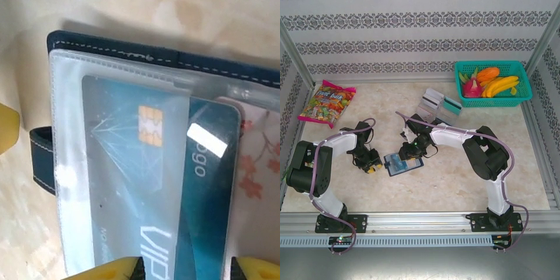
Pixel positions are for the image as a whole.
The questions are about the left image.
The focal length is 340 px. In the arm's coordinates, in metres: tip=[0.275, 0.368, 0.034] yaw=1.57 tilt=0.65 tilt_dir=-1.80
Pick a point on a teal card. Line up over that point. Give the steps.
Teal card: pixel (169, 184)
Spot straight below the gripper: (201, 262)
Gap right in the image: about -0.010 m
Gap up in the image: about 0.022 m
Image right, in the arm's axes = (cos(yaw), sin(yaw)) = (cos(1.57), sin(1.57)) = (0.001, 1.000)
Image up, in the arm's axes = (-sin(yaw), cos(yaw)) = (-1.000, 0.001)
Move = gap right * image right + gap up * image up = -0.010 * (0.001, 1.000) + 0.022 * (-1.000, 0.001) = (-0.022, -0.010) m
New position = tip + move = (0.275, 0.368) + (-0.022, -0.010) = (0.253, 0.358) m
Length of the move = sqrt((-0.022)^2 + (-0.010)^2) = 0.024 m
Lined up before moving (within 0.02 m)? 0.024 >= 0.02, so no
